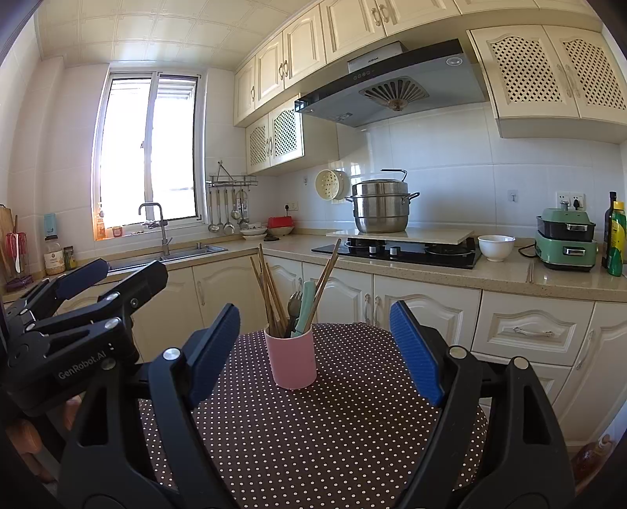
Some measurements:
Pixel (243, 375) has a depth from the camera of 39.8 centimetres.
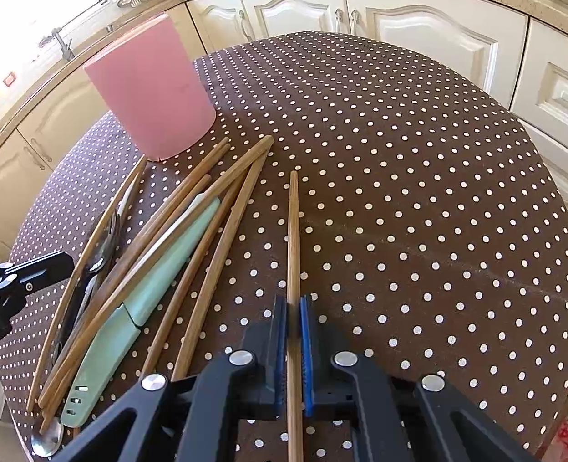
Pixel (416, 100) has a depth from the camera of 19.0 centimetres.
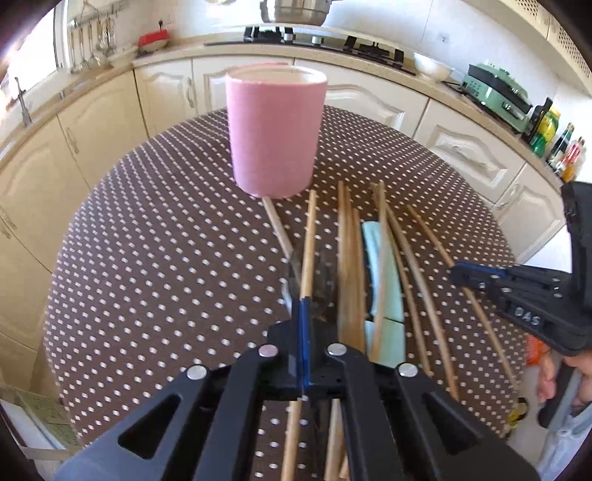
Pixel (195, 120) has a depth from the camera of 29.3 centimetres.
